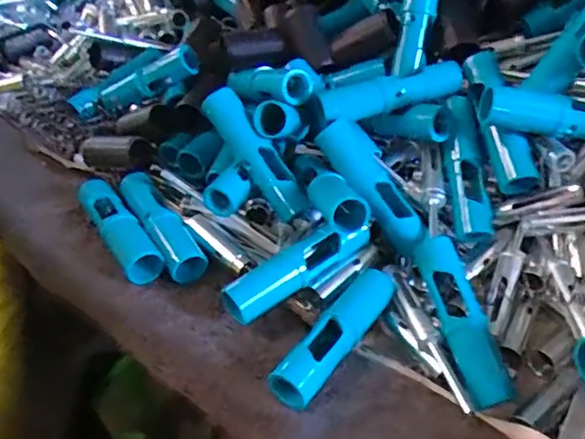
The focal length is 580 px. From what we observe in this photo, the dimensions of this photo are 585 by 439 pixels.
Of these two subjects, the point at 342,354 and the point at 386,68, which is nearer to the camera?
the point at 342,354

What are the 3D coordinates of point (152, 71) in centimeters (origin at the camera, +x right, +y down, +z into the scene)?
(-14.2, -15.0, 58.7)

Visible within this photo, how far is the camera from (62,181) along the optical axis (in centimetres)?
55.1

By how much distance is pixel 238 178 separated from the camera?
0.467 m

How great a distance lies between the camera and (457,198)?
459 millimetres

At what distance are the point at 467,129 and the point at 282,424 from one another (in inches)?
10.93

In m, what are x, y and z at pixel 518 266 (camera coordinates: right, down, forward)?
(0.172, 0.035, 0.439)

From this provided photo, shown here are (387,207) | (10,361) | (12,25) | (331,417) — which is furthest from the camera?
(12,25)

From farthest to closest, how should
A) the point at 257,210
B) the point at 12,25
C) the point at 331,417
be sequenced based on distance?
the point at 12,25, the point at 257,210, the point at 331,417

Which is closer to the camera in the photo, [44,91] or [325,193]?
[325,193]

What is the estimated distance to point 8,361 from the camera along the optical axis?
612mm

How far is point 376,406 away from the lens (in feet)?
1.250

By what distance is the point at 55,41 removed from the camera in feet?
2.466

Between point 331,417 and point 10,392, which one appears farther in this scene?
point 10,392

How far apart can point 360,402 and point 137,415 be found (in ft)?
1.502

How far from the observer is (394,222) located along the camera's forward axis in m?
0.451

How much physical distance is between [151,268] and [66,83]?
337 mm

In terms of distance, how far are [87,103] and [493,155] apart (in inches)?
16.68

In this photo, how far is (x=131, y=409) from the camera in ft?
2.406

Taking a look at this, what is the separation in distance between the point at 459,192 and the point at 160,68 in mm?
325

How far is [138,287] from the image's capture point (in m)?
0.448

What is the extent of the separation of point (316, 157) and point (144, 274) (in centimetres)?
17.8

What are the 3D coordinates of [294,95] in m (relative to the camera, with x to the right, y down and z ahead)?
(0.002, -0.106, 0.491)
